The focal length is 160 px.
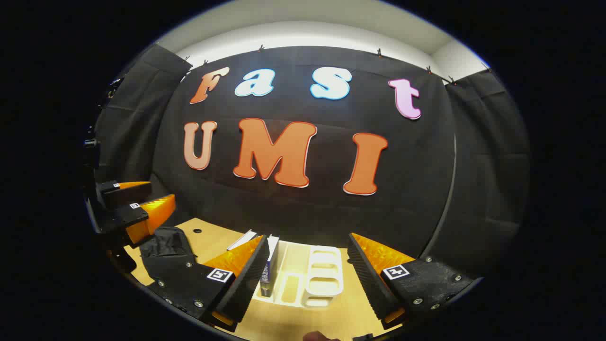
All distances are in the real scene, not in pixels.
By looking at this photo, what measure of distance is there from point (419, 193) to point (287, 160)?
77.1 centimetres

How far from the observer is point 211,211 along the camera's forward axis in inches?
31.07

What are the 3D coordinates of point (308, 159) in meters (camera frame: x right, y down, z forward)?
(0.019, -0.081, 0.699)

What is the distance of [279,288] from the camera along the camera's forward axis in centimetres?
41.8

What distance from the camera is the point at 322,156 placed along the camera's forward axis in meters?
0.693

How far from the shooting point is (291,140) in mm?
688

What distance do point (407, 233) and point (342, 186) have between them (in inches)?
22.99

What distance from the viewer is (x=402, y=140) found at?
662 millimetres

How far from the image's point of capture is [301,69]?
0.653 m

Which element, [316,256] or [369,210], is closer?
[316,256]

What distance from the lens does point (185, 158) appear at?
743 millimetres

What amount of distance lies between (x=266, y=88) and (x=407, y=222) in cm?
117.5

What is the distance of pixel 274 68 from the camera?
2.157 feet

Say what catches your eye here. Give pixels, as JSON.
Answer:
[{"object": "soft black schoolbag", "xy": [165, 244]}, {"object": "stiff upright book", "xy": [269, 265]}]

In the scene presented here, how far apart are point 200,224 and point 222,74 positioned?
1.119 metres

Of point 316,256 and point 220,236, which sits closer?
point 316,256

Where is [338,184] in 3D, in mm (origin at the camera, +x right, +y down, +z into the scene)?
(164, 52, 711)

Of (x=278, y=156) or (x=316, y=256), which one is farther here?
(x=278, y=156)
